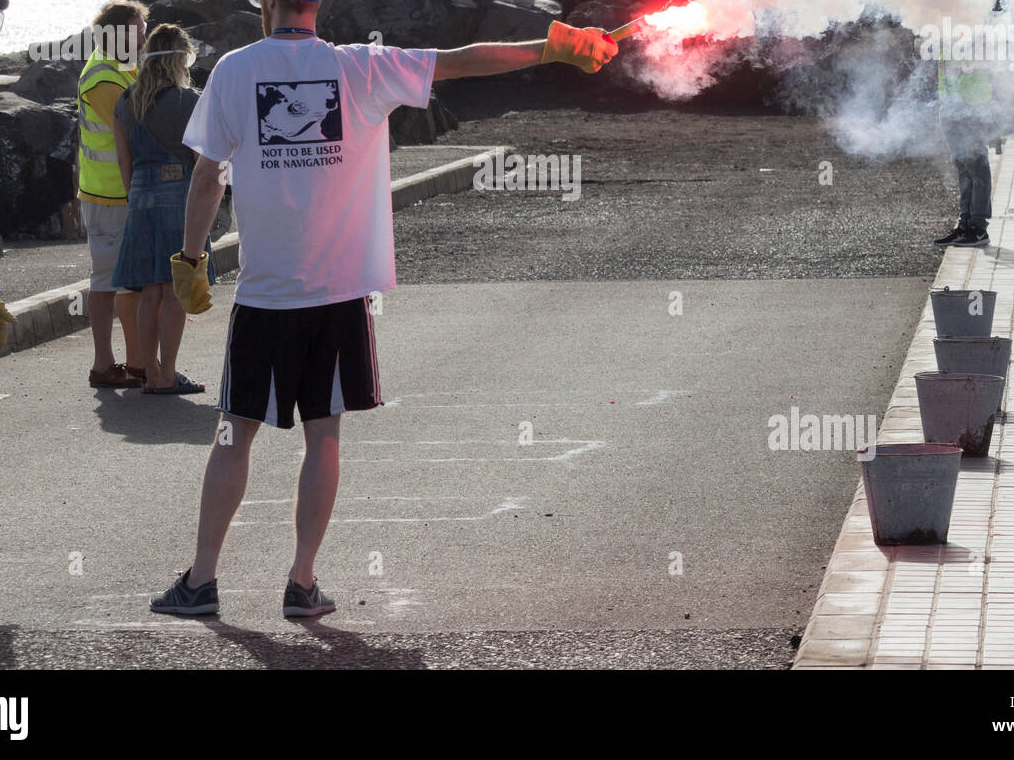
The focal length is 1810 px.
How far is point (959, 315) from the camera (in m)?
9.12
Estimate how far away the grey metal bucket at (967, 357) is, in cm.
819.5
